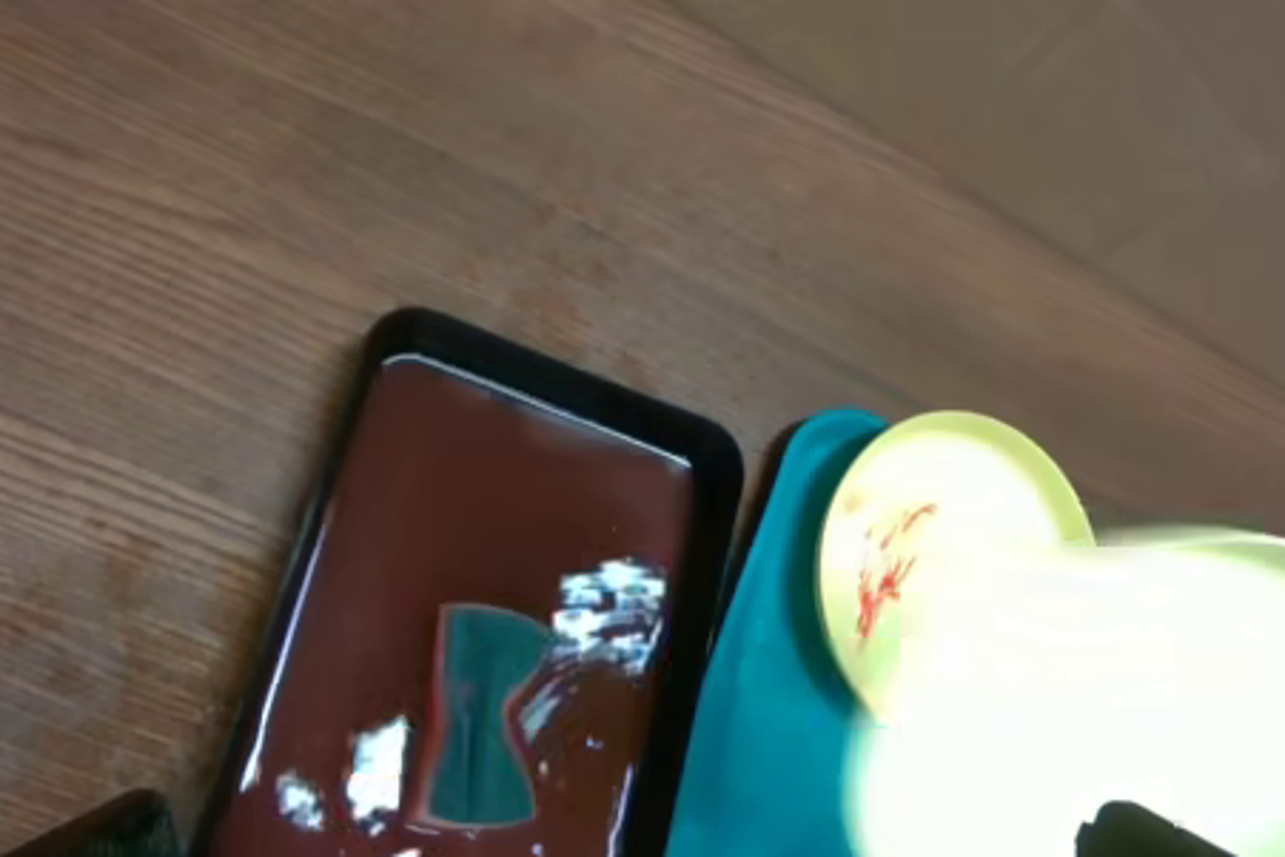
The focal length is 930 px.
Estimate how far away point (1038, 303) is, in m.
0.613
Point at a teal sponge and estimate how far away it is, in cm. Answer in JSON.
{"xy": [480, 747], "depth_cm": 41.2}
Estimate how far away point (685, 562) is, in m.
0.466
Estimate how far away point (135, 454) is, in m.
0.385
